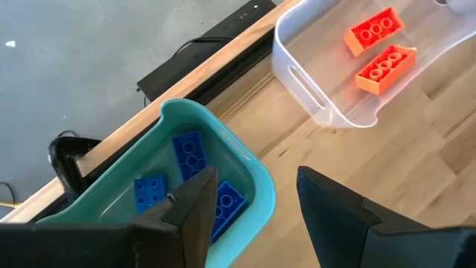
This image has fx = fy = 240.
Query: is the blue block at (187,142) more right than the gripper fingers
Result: No.
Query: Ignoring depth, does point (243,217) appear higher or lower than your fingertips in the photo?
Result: In the photo, point (243,217) appears lower than the fingertips.
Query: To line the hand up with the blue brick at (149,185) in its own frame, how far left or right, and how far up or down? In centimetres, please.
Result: The in-plane displacement from the gripper axis to the blue brick at (149,185) amounts to 11.1 centimetres to the left and 8.8 centimetres down.
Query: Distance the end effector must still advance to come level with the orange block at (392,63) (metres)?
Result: The orange block at (392,63) is 0.205 metres ahead.
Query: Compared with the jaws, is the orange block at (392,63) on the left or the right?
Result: Right for the orange block at (392,63).
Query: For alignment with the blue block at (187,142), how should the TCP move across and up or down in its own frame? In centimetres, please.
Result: You'd move 7.0 centimetres to the left and 4.6 centimetres down.
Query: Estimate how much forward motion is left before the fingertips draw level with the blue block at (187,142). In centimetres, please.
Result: 16.1 centimetres.
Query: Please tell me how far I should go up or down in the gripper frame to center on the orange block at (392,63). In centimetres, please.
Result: You'd move 3.9 centimetres up.
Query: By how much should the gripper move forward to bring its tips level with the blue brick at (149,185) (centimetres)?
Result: Still 13.7 centimetres.
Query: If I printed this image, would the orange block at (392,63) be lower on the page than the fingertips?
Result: No.
